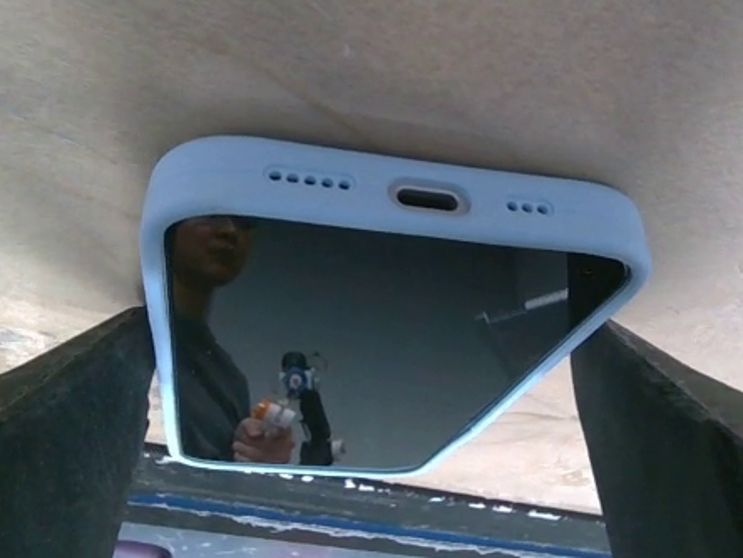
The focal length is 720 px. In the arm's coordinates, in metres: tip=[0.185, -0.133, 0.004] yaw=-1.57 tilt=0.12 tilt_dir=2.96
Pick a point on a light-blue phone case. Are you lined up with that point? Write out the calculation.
Light-blue phone case: at (226, 175)
Where the gripper would land: (364, 320)
Error right in the picture ≈ -0.017 m
Error up in the picture ≈ 0.059 m
Picture right, in the arm's axes = (cos(yaw), sin(yaw)) = (cos(-1.57), sin(-1.57)) = (0.001, -1.000)
Picture up, in the arm's axes = (-sin(yaw), cos(yaw)) = (1.000, 0.001)
Move = error right * picture right + error up * picture up = -0.017 * (0.001, -1.000) + 0.059 * (1.000, 0.001) = (0.059, 0.017) m
Goal = tip + move = (0.185, -0.133) + (0.059, 0.017) = (0.244, -0.116) m
Distance to move = sqrt(0.059^2 + 0.017^2) = 0.061 m
Lined up (within 0.02 m)? 0.061 >= 0.02, so no
